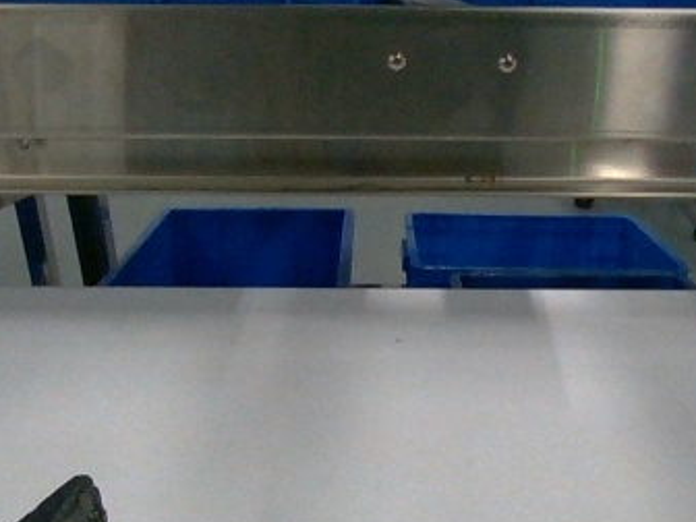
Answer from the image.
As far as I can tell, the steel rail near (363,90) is 0.436 m from the camera.
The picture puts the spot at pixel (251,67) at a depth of 0.431 m.
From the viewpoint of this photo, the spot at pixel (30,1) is 0.441 m away.
